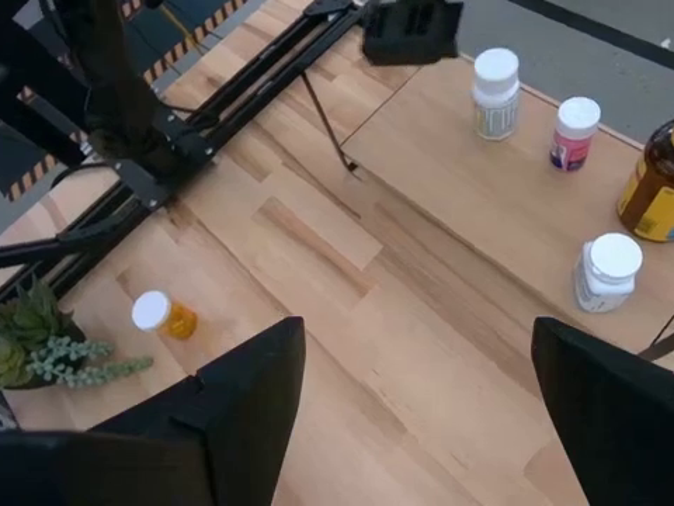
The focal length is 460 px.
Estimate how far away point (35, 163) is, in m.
2.094
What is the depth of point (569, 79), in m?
1.603
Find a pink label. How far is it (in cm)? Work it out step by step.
Pixel: (570, 149)
Edge pixels: (551, 149), (585, 155)
Size in pixels = √((585 - 551)² + (155 - 149)²) = 35 px
True size ≈ 3.6 cm
Distance from the camera = focal length · true size / size in pixels = 460 · 3.6 / 35 = 47.3 cm
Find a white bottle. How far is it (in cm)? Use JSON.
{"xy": [611, 260], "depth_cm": 36.6}
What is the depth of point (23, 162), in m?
2.116
